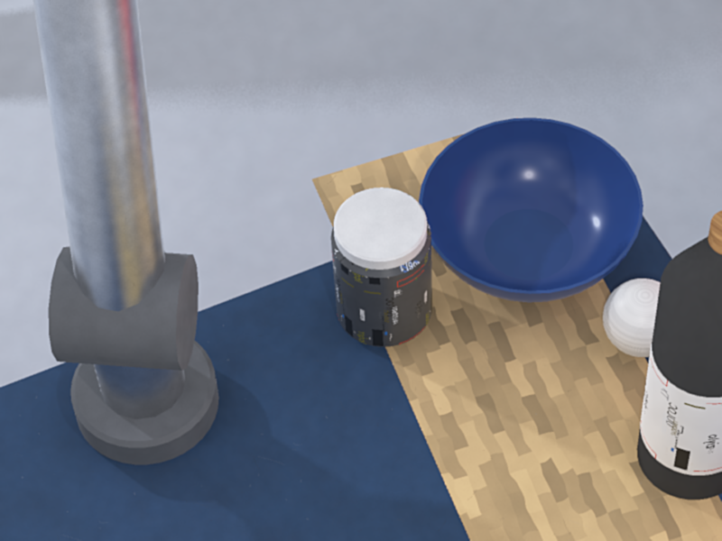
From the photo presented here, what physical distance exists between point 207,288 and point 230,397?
905 millimetres

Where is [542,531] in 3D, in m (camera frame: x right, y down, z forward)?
(0.147, 0.212, 1.626)

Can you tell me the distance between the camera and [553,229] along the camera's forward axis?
70.91 inches

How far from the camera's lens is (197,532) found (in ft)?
5.376

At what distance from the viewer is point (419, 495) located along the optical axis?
1.651 m

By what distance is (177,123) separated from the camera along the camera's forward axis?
2780mm

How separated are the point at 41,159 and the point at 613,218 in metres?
1.181

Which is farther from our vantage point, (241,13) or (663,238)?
(241,13)

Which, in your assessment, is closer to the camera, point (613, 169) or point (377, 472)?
point (377, 472)

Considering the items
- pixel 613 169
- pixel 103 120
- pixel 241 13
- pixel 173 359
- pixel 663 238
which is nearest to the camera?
pixel 103 120

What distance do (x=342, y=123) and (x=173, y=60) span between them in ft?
0.887

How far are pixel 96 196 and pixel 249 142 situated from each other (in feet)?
4.226

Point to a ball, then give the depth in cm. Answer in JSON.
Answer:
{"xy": [632, 316], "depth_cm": 167.5}

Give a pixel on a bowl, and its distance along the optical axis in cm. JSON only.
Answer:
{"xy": [531, 208], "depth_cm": 181.6}

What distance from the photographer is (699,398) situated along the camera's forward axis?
4.975 ft

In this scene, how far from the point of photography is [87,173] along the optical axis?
146.0cm

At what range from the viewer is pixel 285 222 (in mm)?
2671

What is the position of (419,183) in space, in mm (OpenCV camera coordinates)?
(53, -80, 1843)

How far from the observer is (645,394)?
5.209 ft
